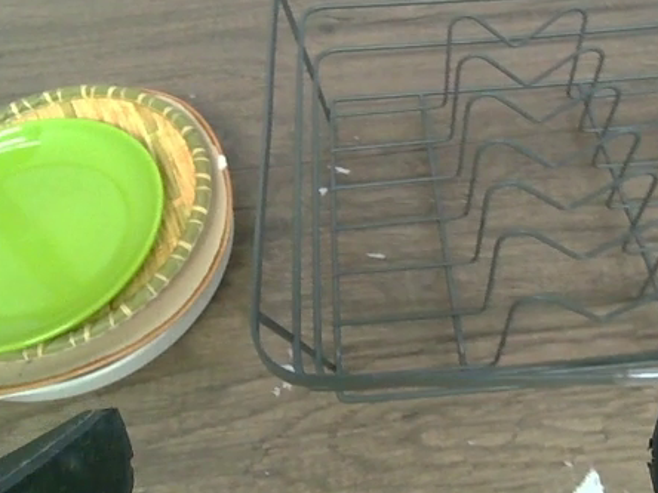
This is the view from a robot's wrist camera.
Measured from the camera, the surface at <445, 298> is 32.7 centimeters away.
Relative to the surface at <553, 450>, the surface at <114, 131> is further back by 7.5 centimeters.
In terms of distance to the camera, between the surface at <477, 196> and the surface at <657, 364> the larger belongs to the surface at <477, 196>.
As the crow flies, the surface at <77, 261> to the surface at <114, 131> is 8.3 centimeters.
